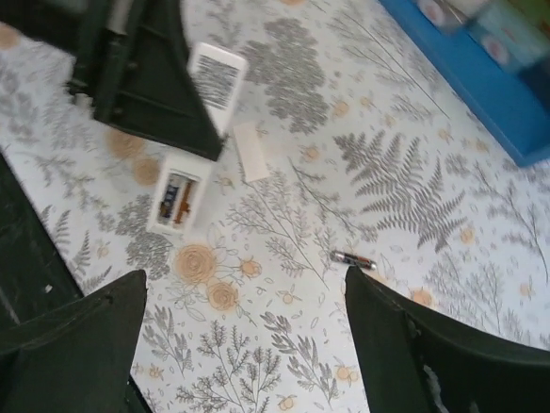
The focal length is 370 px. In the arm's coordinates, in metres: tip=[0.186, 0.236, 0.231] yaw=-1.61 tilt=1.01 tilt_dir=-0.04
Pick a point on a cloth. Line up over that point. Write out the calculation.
Cloth: pixel (244, 284)
Spot straight below the gripper: (246, 280)
Gap right in the image ≈ -0.003 m
Gap up in the image ≈ -0.004 m
Image right, in the arm's axes = (cos(yaw), sin(yaw)) = (cos(-1.61), sin(-1.61)) = (-0.039, -0.999)
Image up, in the arm's axes = (-sin(yaw), cos(yaw)) = (0.999, -0.039)
Move = gap right × image right + gap up × image up = -0.003 × (-0.039, -0.999) + (-0.004) × (0.999, -0.039) = (-0.004, 0.003) m
Goal = tip + move = (0.186, 0.236) + (-0.004, 0.003) = (0.182, 0.239) m
Length of the move = √((-0.004)² + 0.003²) = 0.005 m
Lined up before the move (within 0.02 m)? 0.005 < 0.02, so yes
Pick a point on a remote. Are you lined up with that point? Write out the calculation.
Remote: pixel (217, 83)
Spot straight below the gripper: (246, 280)
Gap right in the image ≈ -0.020 m
Gap up in the image ≈ 0.125 m
Image right, in the arm's axes = (cos(yaw), sin(yaw)) = (cos(-1.61), sin(-1.61)) = (-0.039, -0.999)
Image up, in the arm's axes = (-sin(yaw), cos(yaw)) = (0.999, -0.039)
Move = gap right × image right + gap up × image up = -0.020 × (-0.039, -0.999) + 0.125 × (0.999, -0.039) = (0.126, 0.015) m
Goal = tip + move = (0.186, 0.236) + (0.126, 0.015) = (0.312, 0.251) m
Length of the move = √(0.126² + 0.015²) = 0.127 m
Lined up (within 0.02 m)? 0.127 ≥ 0.02, so no
